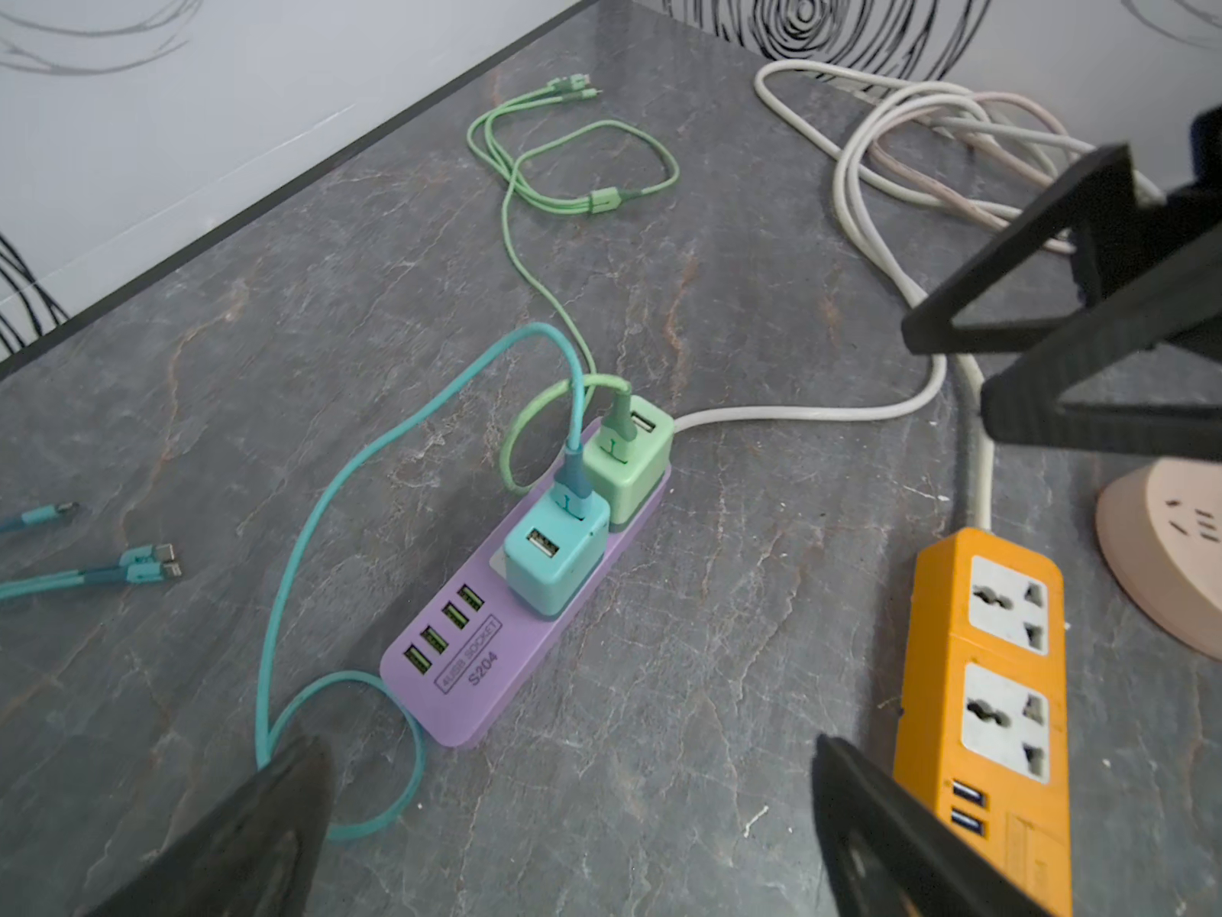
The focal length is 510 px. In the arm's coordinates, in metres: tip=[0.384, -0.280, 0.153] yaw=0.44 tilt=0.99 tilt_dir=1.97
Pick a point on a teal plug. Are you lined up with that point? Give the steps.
Teal plug: pixel (554, 564)
Spot straight below the gripper: (546, 773)
Offset right in the image ≈ 0.000 m
Offset up in the image ≈ 0.062 m
Image right, in the arm's axes = (cos(yaw), sin(yaw)) = (cos(0.44), sin(0.44)) = (0.905, 0.426)
Image up, in the arm's axes = (-sin(yaw), cos(yaw)) = (-0.426, 0.905)
Move = offset right × image right + offset up × image up = 0.000 × (0.905, 0.426) + 0.062 × (-0.426, 0.905) = (-0.026, 0.056) m
Target = tip + move = (0.384, -0.280) + (-0.026, 0.056) = (0.358, -0.224) m
Distance to move = √((-0.026)² + 0.056²) = 0.062 m
Lined up (within 0.02 m)? 0.062 ≥ 0.02, so no
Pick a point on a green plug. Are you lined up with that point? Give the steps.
Green plug: pixel (629, 468)
Spot straight below the gripper: (546, 773)
Offset right in the image ≈ 0.029 m
Offset up in the image ≈ 0.098 m
Image right, in the arm's axes = (cos(yaw), sin(yaw)) = (cos(0.44), sin(0.44)) = (0.905, 0.426)
Image up, in the arm's axes = (-sin(yaw), cos(yaw)) = (-0.426, 0.905)
Move = offset right × image right + offset up × image up = 0.029 × (0.905, 0.426) + 0.098 × (-0.426, 0.905) = (-0.016, 0.101) m
Target = tip + move = (0.384, -0.280) + (-0.016, 0.101) = (0.368, -0.179) m
Distance to move = √((-0.016)² + 0.101²) = 0.102 m
Lined up (within 0.02 m)? 0.102 ≥ 0.02, so no
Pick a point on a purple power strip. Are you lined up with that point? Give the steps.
Purple power strip: pixel (479, 690)
Spot straight below the gripper: (546, 773)
Offset right in the image ≈ -0.029 m
Offset up in the image ≈ 0.028 m
Image right, in the arm's axes = (cos(yaw), sin(yaw)) = (cos(0.44), sin(0.44)) = (0.905, 0.426)
Image up, in the arm's axes = (-sin(yaw), cos(yaw)) = (-0.426, 0.905)
Move = offset right × image right + offset up × image up = -0.029 × (0.905, 0.426) + 0.028 × (-0.426, 0.905) = (-0.038, 0.013) m
Target = tip + move = (0.384, -0.280) + (-0.038, 0.013) = (0.346, -0.267) m
Distance to move = √((-0.038)² + 0.013²) = 0.040 m
Lined up (within 0.02 m)? 0.040 ≥ 0.02, so no
